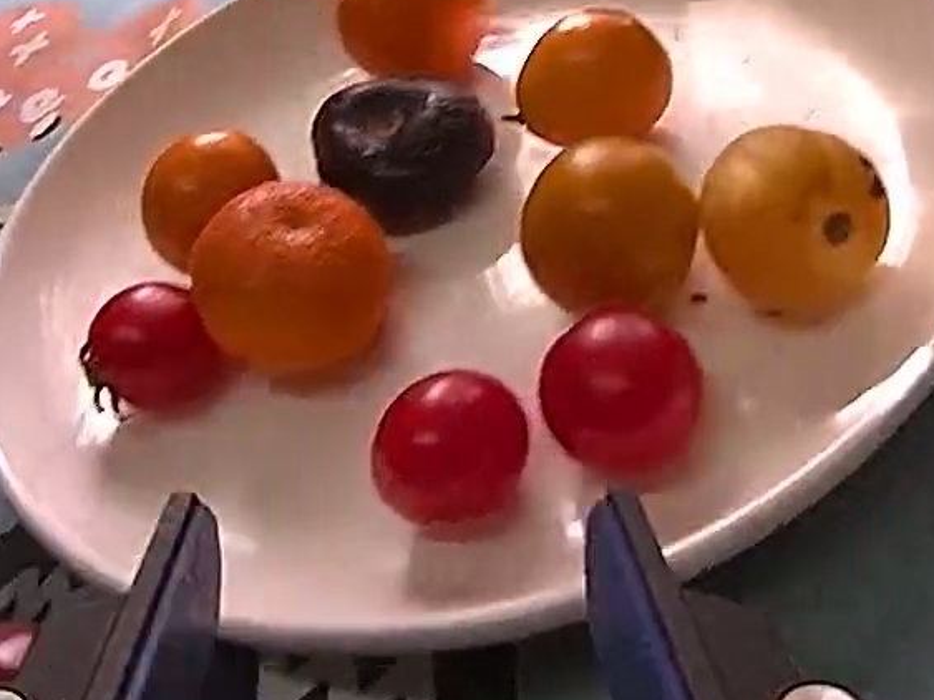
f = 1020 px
Does the plate at (787, 14) need to move down or up in the image so that it reaches the big orange fruit at (289, 261)?

Down

Direction check: does moving the plate at (787, 14) to the big orange fruit at (289, 261) mean going left or right in the image?

Left

Is the big orange fruit at (289, 261) narrow enough to fit between gripper fingers that open to 20 mm?

Nope

Would a person carrying the big orange fruit at (289, 261) over to the yellow fruit at (797, 216) have to move it toward the right or the left side of the photo?

Right

So to get the plate at (787, 14) to the yellow fruit at (797, 216), are we moving it closer to the camera or farther from the camera?

Closer

